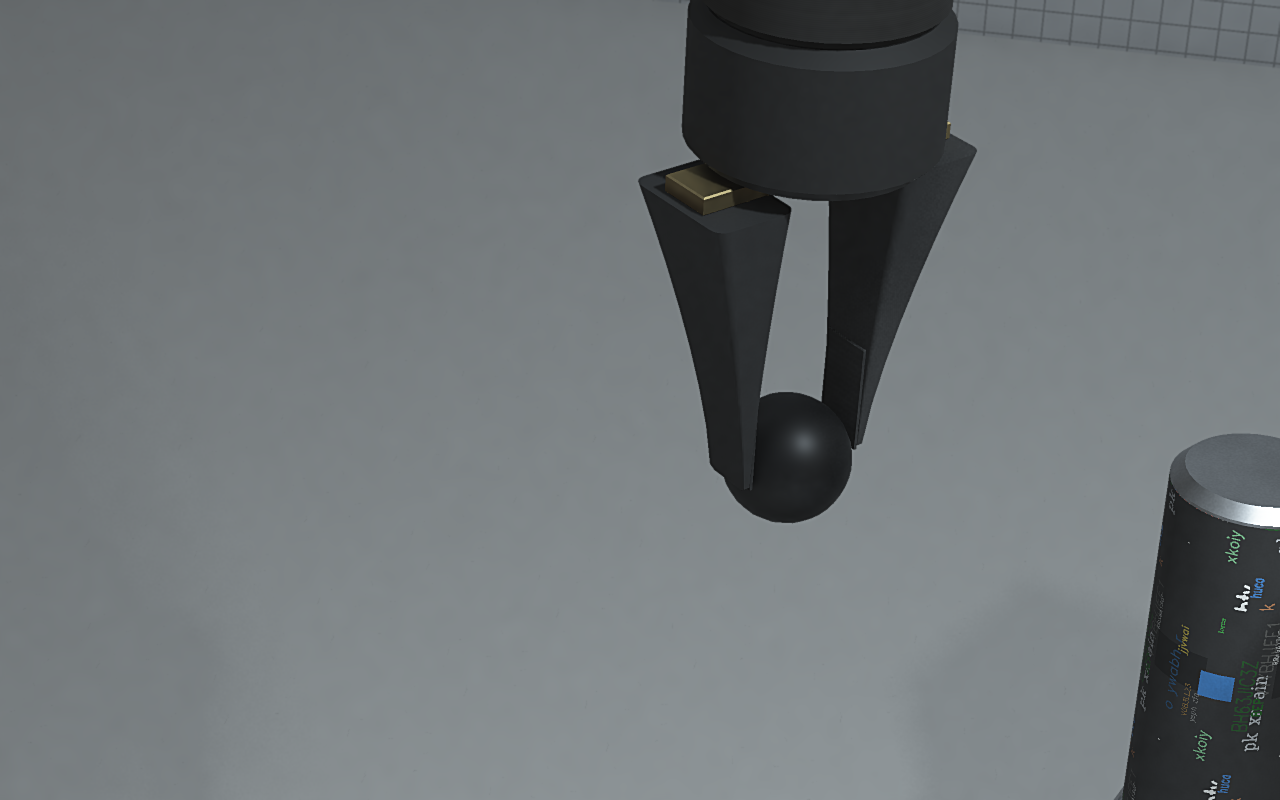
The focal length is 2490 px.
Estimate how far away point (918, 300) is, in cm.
319.3
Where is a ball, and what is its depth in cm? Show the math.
Position in the image: (796, 459)
Opposite edges: (768, 520), (820, 402)
Size in pixels = √((820 − 768)² + (520 − 402)²) = 129 px
Actual size ≈ 4.1 cm
Depth = focal length × actual size / size in pixels = 2490 × 4.1 / 129 = 79.1 cm
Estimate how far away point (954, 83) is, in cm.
386.2
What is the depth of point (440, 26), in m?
4.028
